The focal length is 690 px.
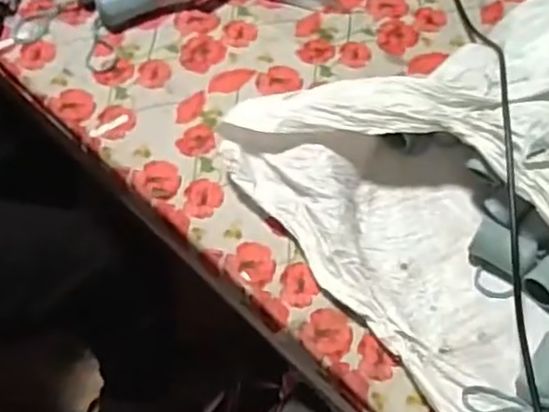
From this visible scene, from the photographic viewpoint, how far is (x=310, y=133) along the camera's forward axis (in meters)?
0.648

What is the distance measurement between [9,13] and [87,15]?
84 mm

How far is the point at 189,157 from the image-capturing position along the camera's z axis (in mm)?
710

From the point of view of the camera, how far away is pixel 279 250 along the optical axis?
0.650m

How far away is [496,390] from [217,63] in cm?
45.1

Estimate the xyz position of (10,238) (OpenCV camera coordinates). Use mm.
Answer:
(-284, 35, 814)

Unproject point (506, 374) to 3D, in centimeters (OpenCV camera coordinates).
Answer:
(19.8, 14.4, 56.5)

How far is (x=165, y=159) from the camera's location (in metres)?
0.709

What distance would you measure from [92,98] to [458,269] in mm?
418

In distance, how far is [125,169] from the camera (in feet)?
2.313

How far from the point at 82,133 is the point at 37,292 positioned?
0.214 meters

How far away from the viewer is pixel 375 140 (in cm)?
68.5

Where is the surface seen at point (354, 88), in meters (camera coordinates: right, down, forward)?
(0.079, -0.115, 0.665)

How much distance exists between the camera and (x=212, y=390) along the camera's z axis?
1.298 m

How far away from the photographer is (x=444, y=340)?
0.583m

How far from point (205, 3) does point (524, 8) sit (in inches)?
14.21

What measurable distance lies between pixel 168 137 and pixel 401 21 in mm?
300

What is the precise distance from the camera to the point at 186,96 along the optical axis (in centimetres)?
75.1
